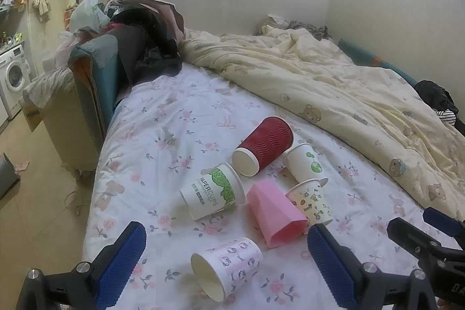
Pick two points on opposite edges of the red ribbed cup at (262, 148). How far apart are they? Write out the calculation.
Actual size ≈ 7.0 cm
Opposite edges: (250, 133), (273, 161)
Size in pixels = √((273 − 250)² + (161 − 133)²) = 36 px
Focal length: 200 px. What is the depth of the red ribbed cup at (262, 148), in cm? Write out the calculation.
Depth = focal length × actual size / size in pixels = 200 × 7.0 / 36 = 38.9 cm
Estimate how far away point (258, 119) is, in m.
0.545
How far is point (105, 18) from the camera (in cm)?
74.0
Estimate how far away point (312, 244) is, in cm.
10.3
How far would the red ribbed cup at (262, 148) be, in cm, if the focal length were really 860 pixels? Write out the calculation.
Depth = focal length × actual size / size in pixels = 860 × 7.0 / 36 = 167.2 cm
